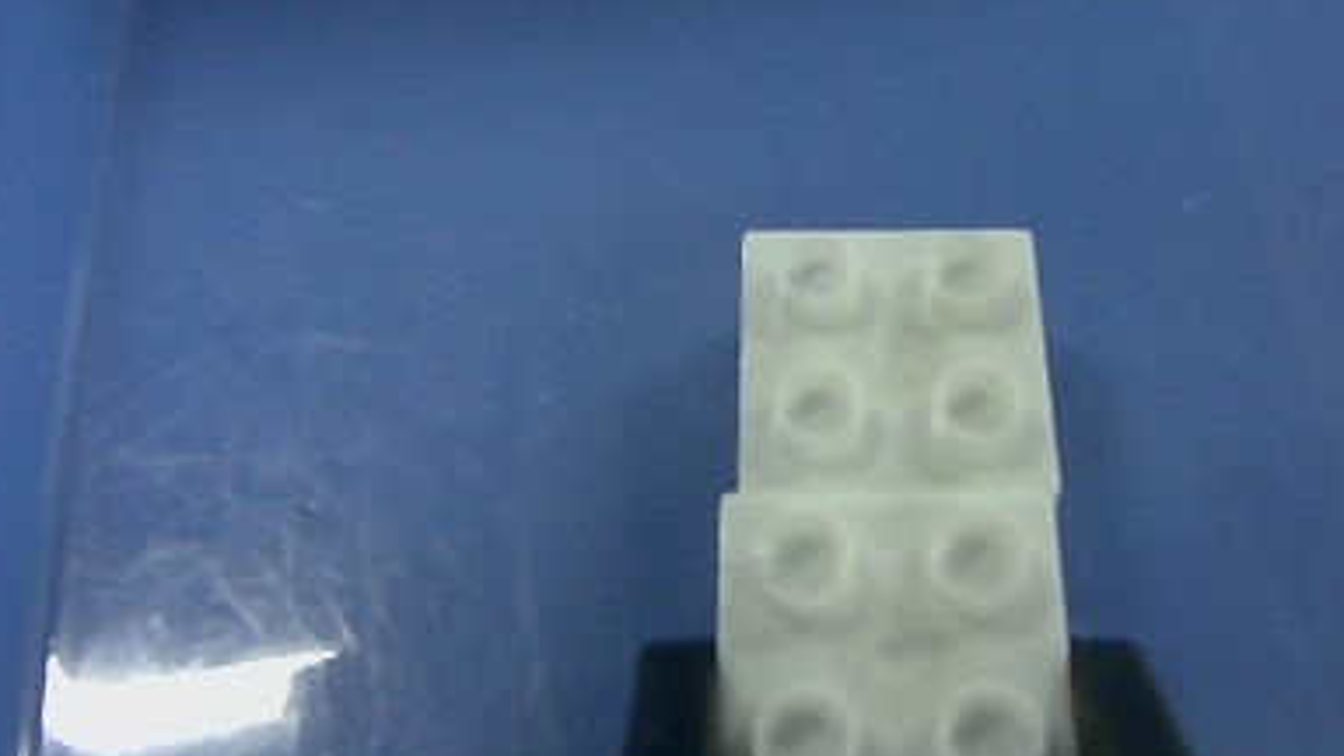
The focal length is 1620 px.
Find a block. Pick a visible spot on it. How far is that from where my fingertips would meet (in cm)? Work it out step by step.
Where the fingertips would meet: at (893, 754), depth: about 16.0 cm
Block: at (890, 348), depth: about 16.9 cm
Ahead = object depth - fingertip depth = 16.9 - 16.0 = 0.9 cm
Right of the fingertips: about 0.0 cm
Down from the fingertips: about -3.9 cm
Total distance = sqrt(ahead^2 + right^2 + down^2) = sqrt(0.9^2 + 0.0^2 + (-3.9)^2) = 4.0 cm
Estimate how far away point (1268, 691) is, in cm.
16.6
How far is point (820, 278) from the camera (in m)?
0.172
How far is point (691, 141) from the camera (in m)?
0.212
